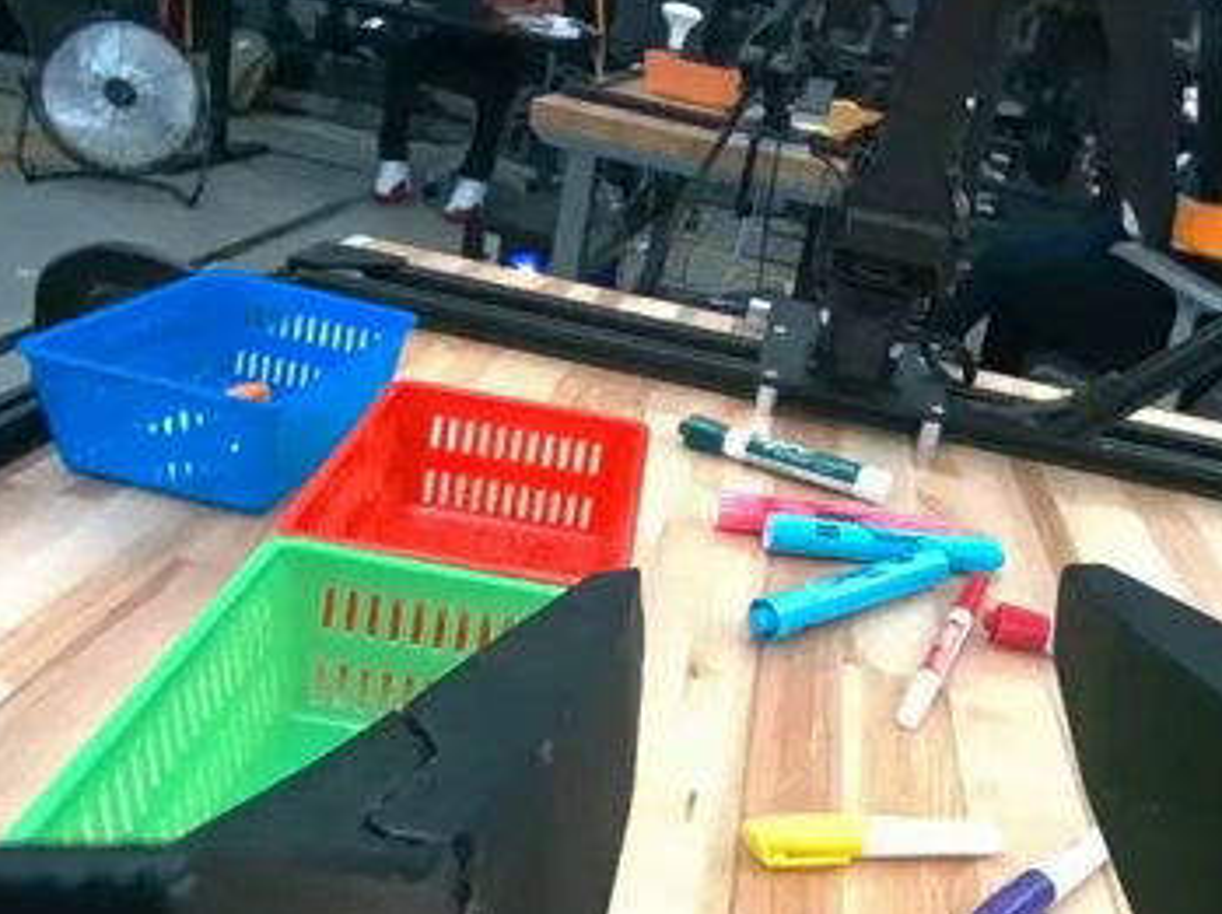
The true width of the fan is 54 cm.
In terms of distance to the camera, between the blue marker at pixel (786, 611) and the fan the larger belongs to the fan.
